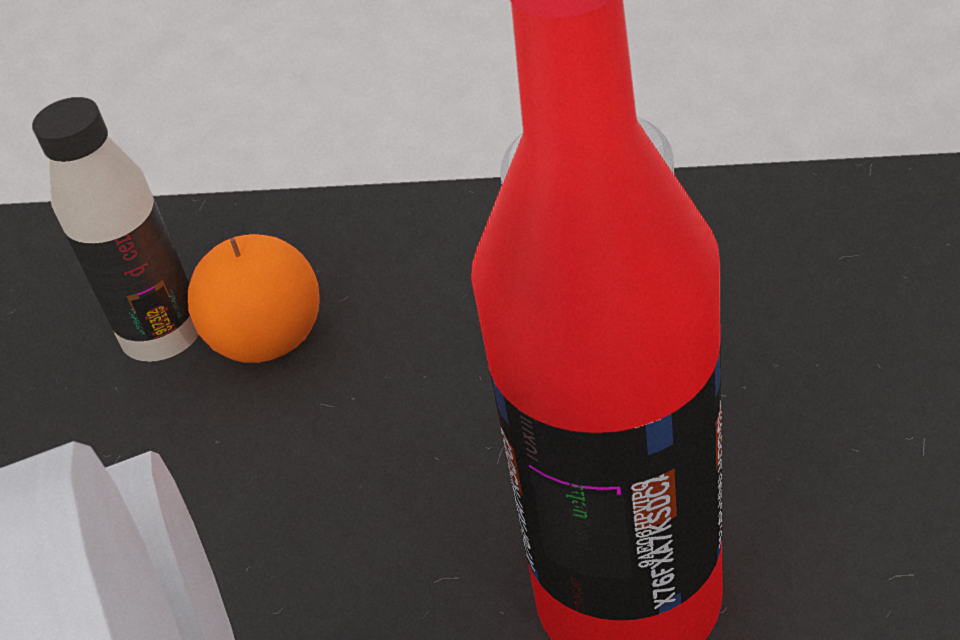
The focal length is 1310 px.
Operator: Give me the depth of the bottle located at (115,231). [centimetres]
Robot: 60.2 cm
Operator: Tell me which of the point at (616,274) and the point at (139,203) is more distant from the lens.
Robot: the point at (139,203)
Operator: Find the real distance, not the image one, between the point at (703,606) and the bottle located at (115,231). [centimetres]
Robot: 31.2 cm
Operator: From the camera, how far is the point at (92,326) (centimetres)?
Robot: 68.8 cm
